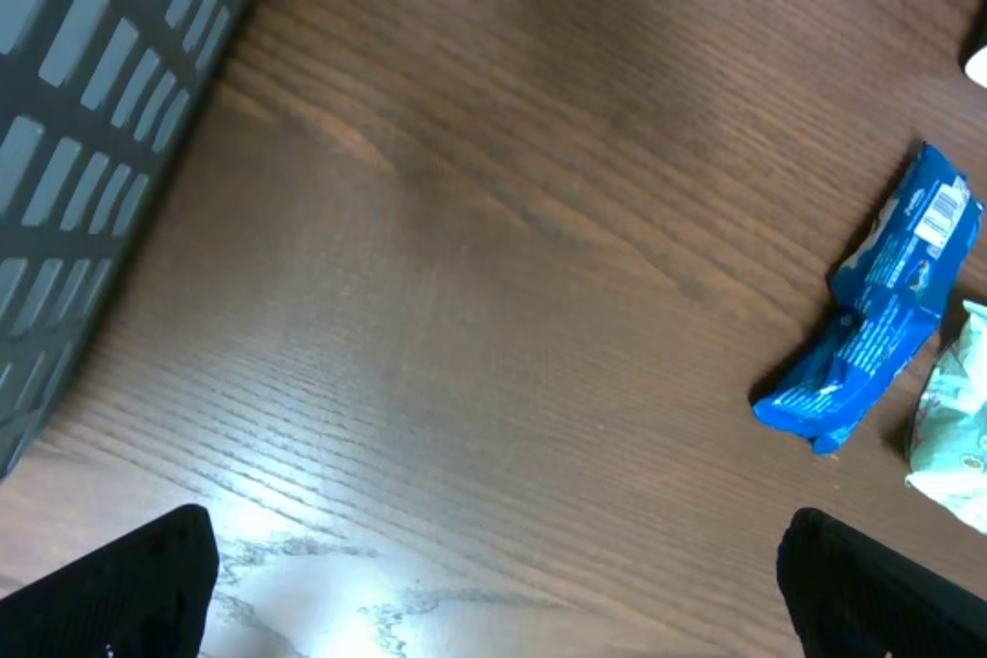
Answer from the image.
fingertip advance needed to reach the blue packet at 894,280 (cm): 21
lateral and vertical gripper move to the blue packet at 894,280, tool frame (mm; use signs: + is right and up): [205, -37]
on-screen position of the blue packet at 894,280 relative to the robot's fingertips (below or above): above
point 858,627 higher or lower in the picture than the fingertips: lower
